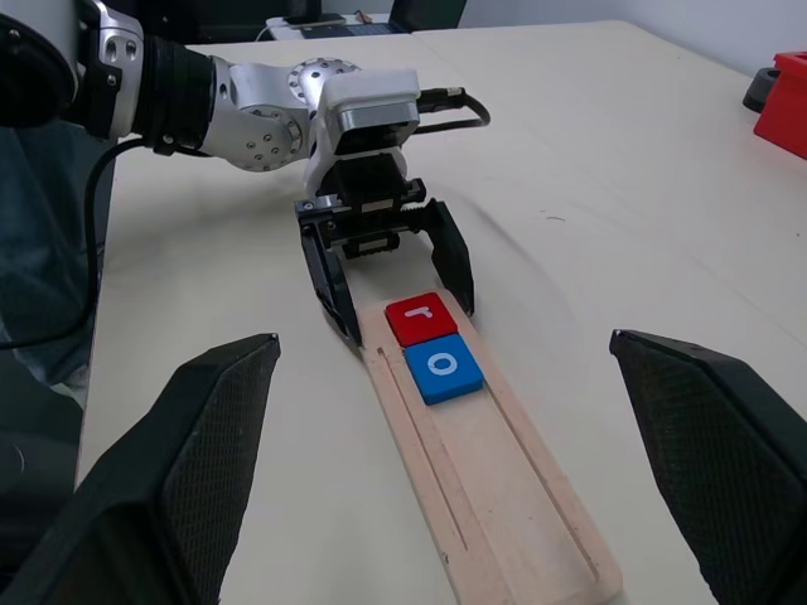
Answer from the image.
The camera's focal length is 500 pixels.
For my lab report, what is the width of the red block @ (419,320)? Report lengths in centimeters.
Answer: ~3.3 cm
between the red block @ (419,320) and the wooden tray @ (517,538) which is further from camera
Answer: the red block
